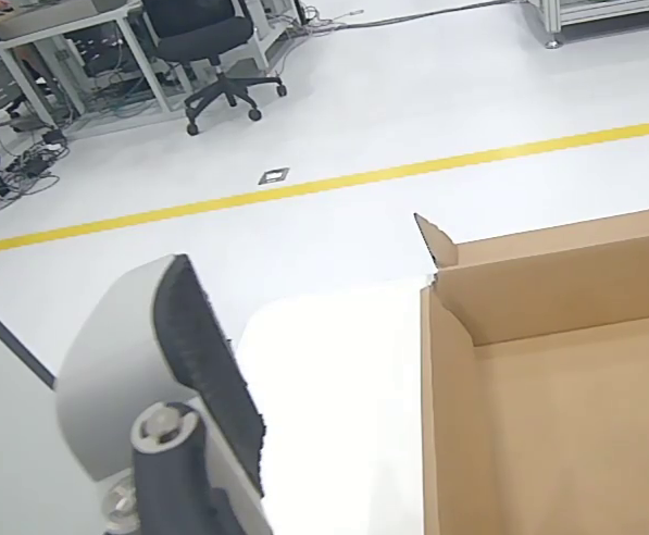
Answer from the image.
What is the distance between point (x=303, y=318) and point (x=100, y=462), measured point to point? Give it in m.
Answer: 0.401 metres
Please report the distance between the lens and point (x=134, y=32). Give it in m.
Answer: 3.598 metres
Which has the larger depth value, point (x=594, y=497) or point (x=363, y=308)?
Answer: point (x=363, y=308)
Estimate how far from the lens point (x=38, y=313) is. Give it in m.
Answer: 2.161 metres
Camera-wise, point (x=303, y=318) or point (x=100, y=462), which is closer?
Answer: point (x=100, y=462)
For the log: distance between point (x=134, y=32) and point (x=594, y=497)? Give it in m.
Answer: 3.922 metres
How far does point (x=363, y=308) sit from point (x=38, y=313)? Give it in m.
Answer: 1.991 metres
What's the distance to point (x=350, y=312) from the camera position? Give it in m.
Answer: 0.485 metres
